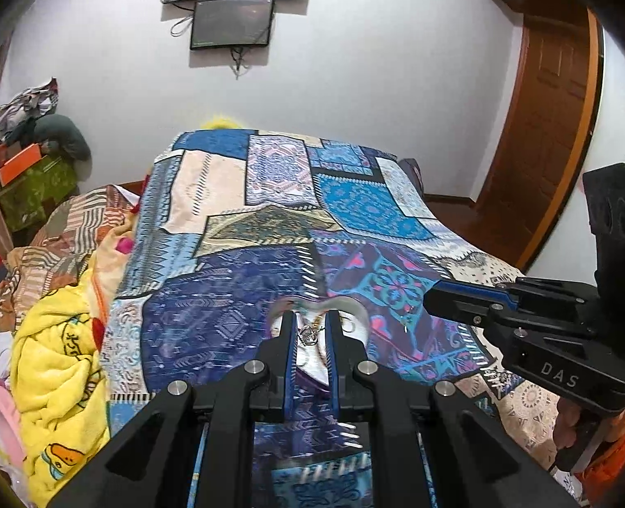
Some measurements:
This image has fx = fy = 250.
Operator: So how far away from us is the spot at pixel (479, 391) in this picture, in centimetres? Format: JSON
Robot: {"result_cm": 21.7}
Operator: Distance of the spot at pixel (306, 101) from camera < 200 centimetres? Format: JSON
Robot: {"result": true}
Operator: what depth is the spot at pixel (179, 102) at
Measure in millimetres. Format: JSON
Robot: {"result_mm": 1030}
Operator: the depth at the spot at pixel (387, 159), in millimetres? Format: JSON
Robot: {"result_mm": 778}
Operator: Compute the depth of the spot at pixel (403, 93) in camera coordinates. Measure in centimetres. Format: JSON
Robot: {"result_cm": 127.4}
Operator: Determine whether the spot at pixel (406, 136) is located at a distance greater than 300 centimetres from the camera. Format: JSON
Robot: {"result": false}
